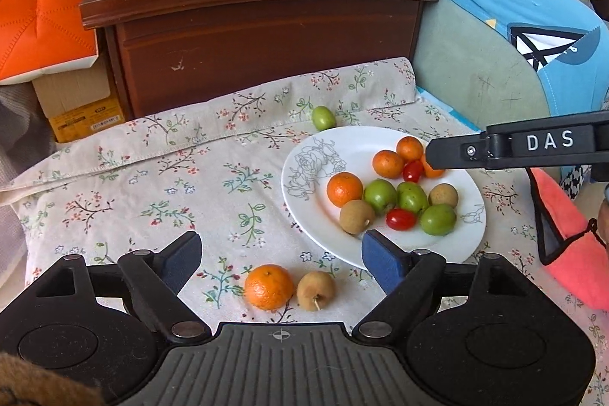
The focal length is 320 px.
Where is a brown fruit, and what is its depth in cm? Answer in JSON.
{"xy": [314, 291], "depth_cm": 20.0}
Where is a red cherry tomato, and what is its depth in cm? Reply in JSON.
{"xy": [400, 219], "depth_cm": 25.3}
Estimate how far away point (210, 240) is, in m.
0.255
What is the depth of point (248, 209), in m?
0.281
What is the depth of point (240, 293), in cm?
21.9
